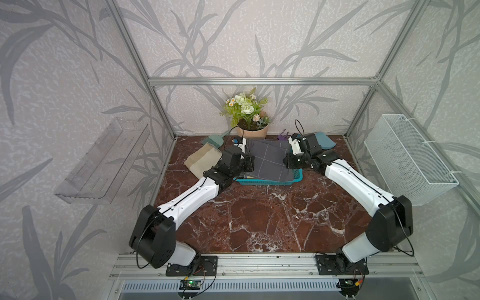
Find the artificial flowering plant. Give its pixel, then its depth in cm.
(244, 110), 91.3 cm
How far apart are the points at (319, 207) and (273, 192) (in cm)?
23.6
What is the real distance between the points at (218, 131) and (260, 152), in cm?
51.9
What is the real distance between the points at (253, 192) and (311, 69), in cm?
70.2
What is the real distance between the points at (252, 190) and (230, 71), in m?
0.631
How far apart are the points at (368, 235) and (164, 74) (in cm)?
108.5
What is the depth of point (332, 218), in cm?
87.8
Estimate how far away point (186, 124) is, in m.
1.217
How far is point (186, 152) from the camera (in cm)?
115.0
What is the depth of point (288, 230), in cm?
84.5
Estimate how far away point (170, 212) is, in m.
0.458
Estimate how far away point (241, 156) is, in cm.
65.8
